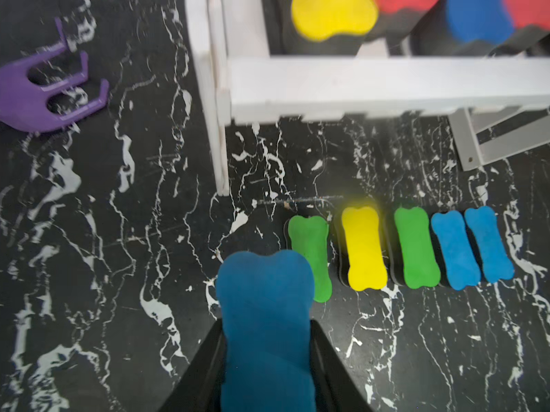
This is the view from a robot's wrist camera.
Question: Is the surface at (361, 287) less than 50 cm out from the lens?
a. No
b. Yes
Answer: b. Yes

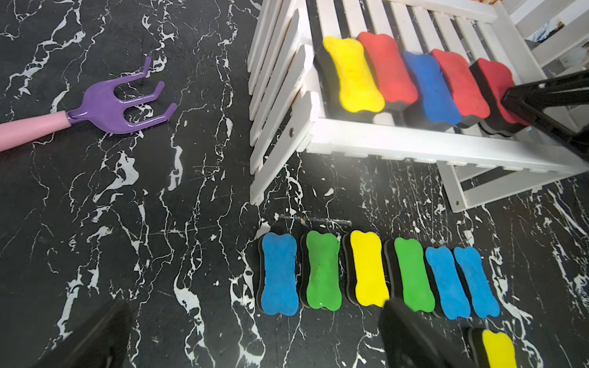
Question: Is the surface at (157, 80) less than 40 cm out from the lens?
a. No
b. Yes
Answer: b. Yes

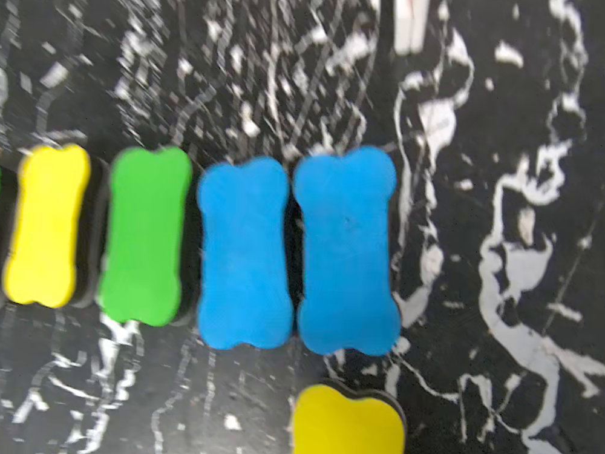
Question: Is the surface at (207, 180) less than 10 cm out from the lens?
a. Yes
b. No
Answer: b. No

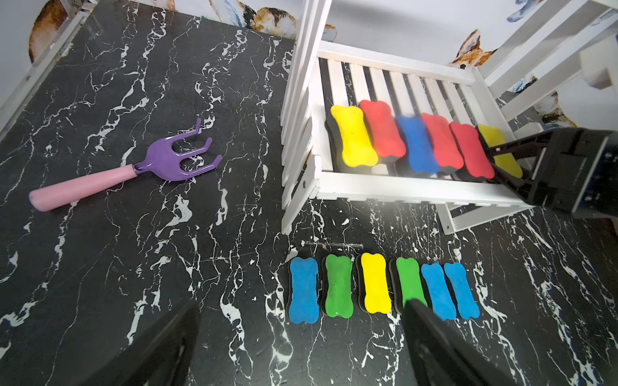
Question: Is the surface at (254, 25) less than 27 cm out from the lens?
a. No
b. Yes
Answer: a. No

